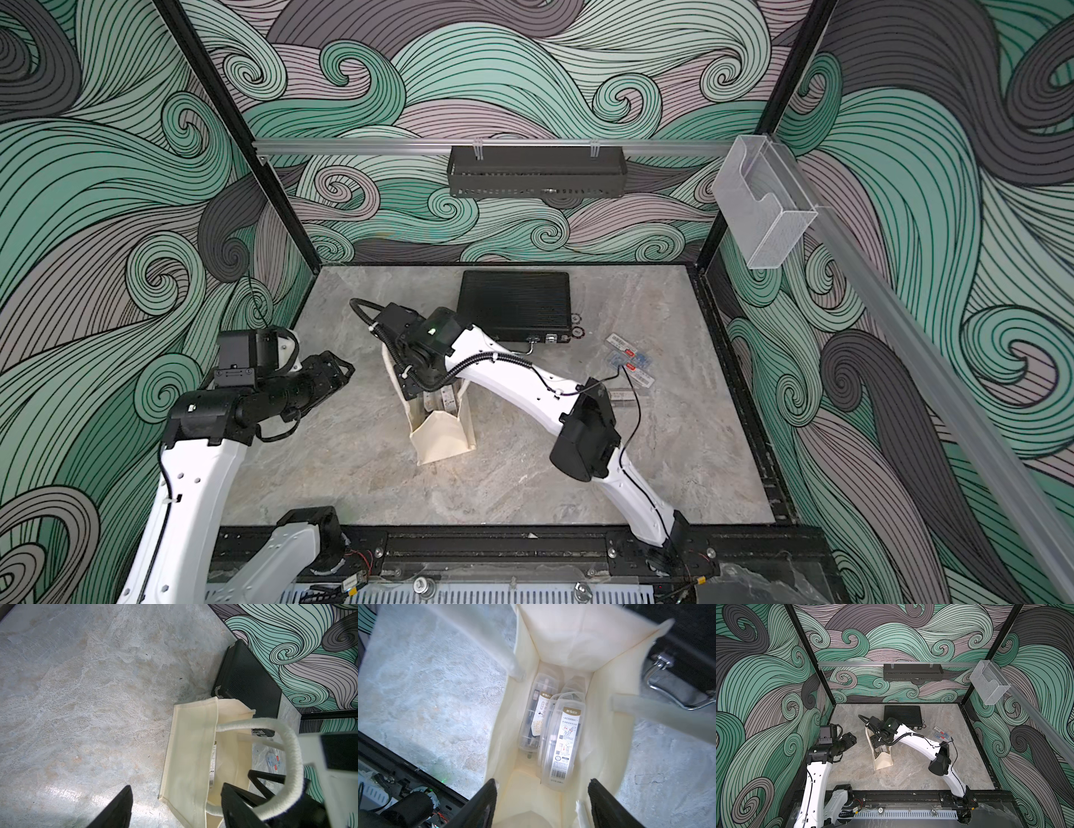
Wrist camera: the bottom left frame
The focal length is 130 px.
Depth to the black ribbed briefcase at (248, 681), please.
433 mm
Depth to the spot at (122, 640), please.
310 mm
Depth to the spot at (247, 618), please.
479 mm
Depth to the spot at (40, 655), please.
238 mm
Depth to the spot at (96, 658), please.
280 mm
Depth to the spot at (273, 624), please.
468 mm
